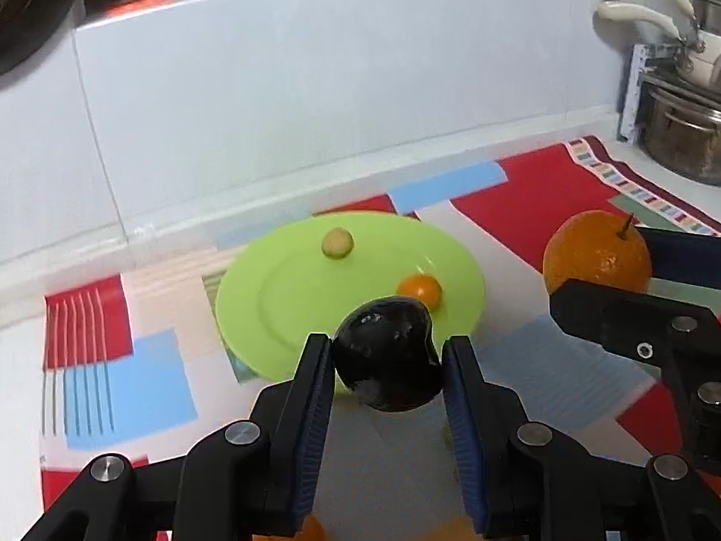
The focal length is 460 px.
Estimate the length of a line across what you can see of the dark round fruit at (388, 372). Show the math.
Actual size ~ 2.9 cm
Edges: (373, 302), (397, 411)
Size in pixels = sqrt((397 - 373)**2 + (411 - 302)**2) = 112 px
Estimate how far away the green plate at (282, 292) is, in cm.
38.2
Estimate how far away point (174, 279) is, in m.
0.391
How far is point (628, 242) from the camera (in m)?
0.136
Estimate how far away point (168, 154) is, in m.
0.380
